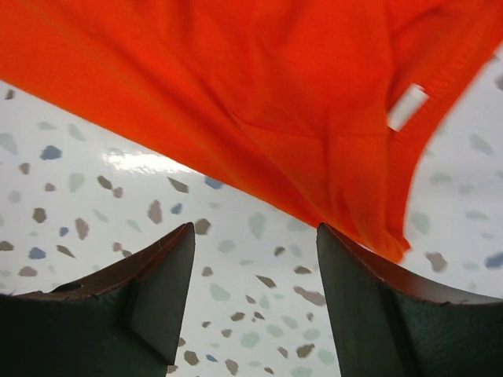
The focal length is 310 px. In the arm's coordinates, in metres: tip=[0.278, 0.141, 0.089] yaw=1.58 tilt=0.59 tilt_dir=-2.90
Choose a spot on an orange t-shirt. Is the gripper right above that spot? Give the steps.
Orange t-shirt: at (269, 96)
Going straight down, the gripper lands at: (271, 187)
Gap right in the image ≈ -0.001 m
Gap up in the image ≈ 0.062 m
Image right, in the arm's axes = (cos(yaw), sin(yaw)) = (cos(1.58), sin(1.58)) = (-0.009, 1.000)
Image up, in the arm's axes = (-sin(yaw), cos(yaw)) = (-1.000, -0.009)
Move = gap right * image right + gap up * image up = -0.001 * (-0.009, 1.000) + 0.062 * (-1.000, -0.009) = (-0.062, -0.002) m
Target = tip + move = (0.278, 0.141) + (-0.062, -0.002) = (0.216, 0.139) m
Distance to move = sqrt((-0.062)^2 + (-0.002)^2) = 0.062 m
Lined up (within 0.02 m)? 0.062 >= 0.02, so no
